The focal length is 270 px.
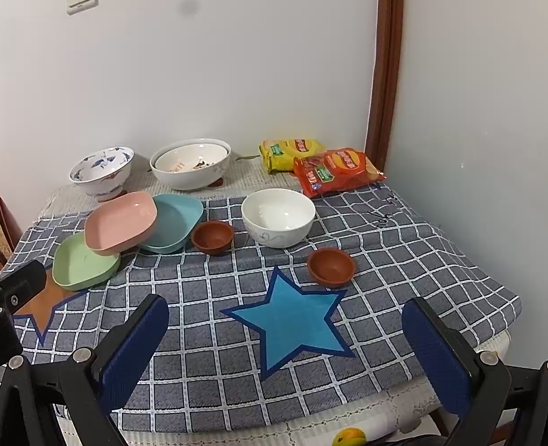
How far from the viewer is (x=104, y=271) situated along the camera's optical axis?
374 mm

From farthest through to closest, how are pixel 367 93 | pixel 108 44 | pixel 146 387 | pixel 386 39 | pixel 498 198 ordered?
pixel 367 93
pixel 386 39
pixel 108 44
pixel 498 198
pixel 146 387

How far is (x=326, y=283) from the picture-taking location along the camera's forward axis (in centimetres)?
37.6

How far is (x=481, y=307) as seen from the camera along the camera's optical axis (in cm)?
32.8

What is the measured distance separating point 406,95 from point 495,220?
16.16 inches

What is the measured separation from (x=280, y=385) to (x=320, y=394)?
4.7 centimetres

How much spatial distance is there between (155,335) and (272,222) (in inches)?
15.86

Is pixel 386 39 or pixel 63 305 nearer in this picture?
pixel 63 305

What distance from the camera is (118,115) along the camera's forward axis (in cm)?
60.4

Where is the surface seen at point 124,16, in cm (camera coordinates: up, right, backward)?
(50.4, -37.8, -45.7)

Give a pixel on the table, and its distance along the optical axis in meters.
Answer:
[414,263], 0.419 meters

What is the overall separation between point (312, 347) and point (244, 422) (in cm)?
12.6

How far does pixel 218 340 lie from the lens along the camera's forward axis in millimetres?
321

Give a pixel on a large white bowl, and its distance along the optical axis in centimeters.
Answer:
[190, 163], 68.3 centimeters

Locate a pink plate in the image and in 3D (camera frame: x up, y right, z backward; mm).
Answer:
(120,219), at (5, -289, -461)

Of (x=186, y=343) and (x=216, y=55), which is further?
(x=216, y=55)

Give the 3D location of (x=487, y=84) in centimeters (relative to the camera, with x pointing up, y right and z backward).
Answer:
(27.3, 41.7, -36.7)

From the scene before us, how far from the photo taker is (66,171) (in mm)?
633

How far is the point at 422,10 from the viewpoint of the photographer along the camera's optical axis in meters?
0.46

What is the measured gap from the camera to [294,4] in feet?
1.76

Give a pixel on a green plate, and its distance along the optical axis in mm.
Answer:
[84, 262], 421 mm

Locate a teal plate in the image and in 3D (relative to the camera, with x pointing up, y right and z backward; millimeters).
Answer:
(176,218), at (8, -193, -520)

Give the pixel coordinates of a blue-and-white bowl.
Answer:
(102, 170)
